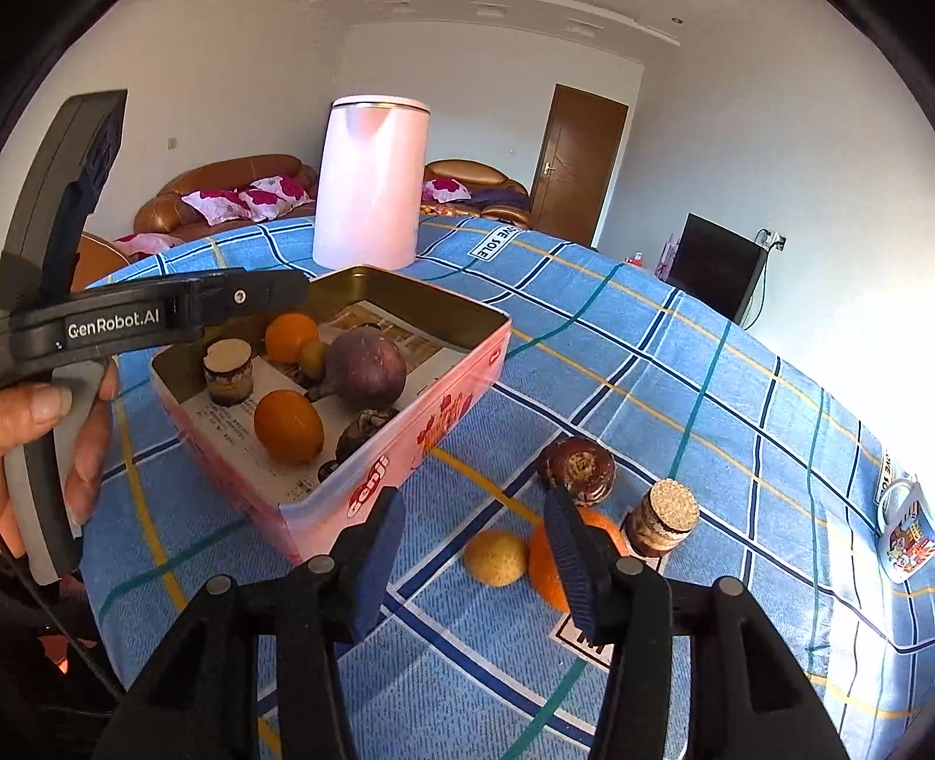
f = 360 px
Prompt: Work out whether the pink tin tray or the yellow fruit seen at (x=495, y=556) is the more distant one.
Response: Ranking the pink tin tray and the yellow fruit seen at (x=495, y=556) by depth, the farther comes out as the pink tin tray.

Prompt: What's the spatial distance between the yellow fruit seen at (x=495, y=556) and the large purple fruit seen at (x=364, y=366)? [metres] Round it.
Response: The distance separating the yellow fruit seen at (x=495, y=556) and the large purple fruit seen at (x=364, y=366) is roughly 0.11 m.

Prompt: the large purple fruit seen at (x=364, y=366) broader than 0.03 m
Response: Yes

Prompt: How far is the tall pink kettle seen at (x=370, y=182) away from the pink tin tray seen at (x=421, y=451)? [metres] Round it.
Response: The 3D distance between the tall pink kettle and the pink tin tray comes to 0.32 m.

